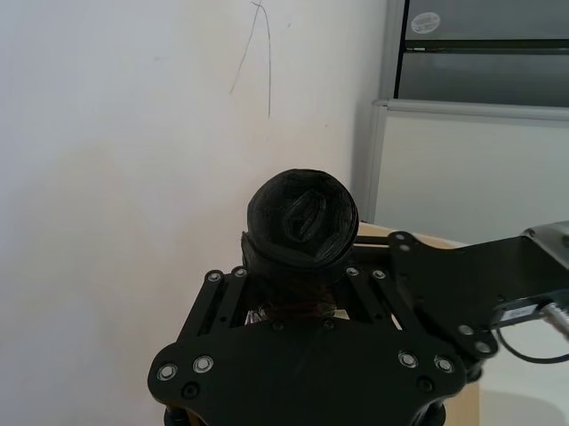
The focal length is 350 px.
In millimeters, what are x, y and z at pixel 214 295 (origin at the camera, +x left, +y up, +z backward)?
(30, -35, -150)

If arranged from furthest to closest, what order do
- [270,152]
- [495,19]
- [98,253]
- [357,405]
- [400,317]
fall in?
[495,19]
[270,152]
[98,253]
[400,317]
[357,405]

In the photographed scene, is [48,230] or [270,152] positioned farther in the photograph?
[270,152]

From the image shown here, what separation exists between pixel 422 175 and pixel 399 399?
931 mm

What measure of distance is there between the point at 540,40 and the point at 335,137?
962 millimetres

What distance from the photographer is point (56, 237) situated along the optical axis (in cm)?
19.4

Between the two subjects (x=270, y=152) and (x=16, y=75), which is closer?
(x=16, y=75)

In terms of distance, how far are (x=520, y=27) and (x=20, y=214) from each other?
1.508 meters

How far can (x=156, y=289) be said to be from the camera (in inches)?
11.03

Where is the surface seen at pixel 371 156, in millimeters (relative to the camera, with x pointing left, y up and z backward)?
(-251, 166, -1005)

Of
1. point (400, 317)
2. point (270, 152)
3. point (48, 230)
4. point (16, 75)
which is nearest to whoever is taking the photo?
point (400, 317)

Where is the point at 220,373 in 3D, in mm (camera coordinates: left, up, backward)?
(20, -50, -108)

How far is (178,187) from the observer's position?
11.30 inches

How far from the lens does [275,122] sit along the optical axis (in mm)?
439

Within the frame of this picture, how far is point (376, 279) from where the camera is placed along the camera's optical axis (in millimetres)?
157

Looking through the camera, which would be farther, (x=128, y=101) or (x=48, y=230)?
(x=128, y=101)

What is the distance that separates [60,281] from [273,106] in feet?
0.994

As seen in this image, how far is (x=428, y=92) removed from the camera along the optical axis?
134.7 cm

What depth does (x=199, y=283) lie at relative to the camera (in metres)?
0.341

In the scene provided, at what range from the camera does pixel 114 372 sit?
24.9cm

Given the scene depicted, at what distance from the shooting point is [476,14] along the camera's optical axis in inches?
47.72

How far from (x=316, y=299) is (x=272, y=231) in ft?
0.114

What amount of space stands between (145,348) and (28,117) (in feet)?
0.623
